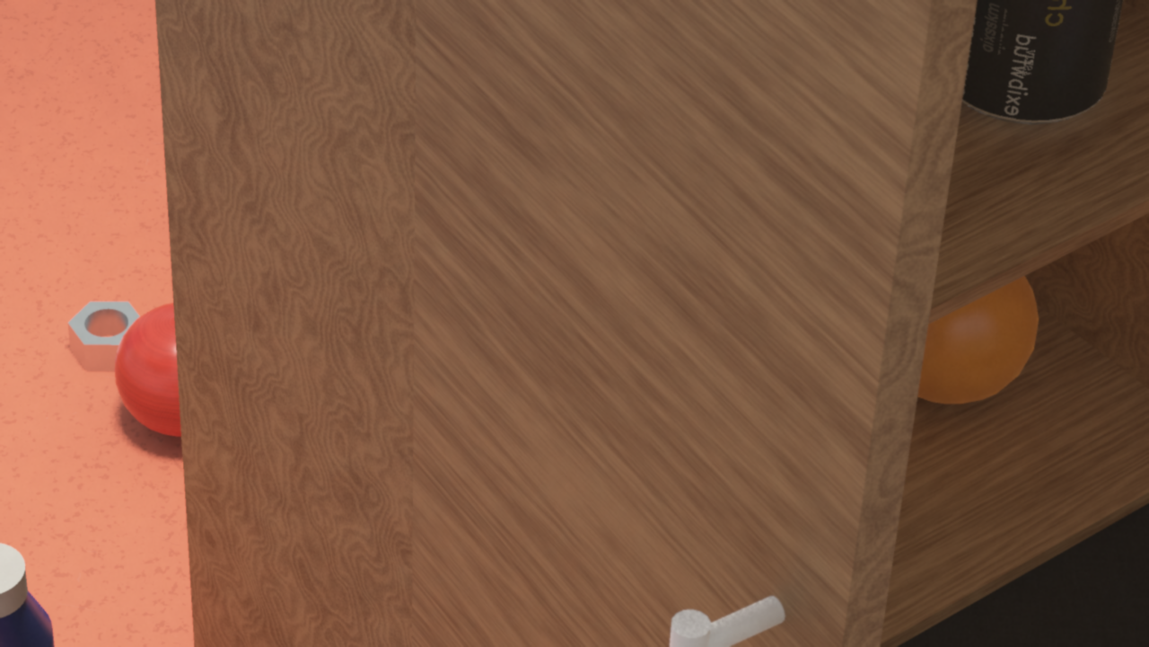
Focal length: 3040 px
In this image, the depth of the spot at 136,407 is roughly 1.40 m.
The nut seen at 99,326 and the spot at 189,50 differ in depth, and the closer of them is the spot at 189,50.
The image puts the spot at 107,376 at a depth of 1.45 m.
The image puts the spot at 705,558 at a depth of 0.88 m.
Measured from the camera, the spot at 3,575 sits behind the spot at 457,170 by 0.25 m.
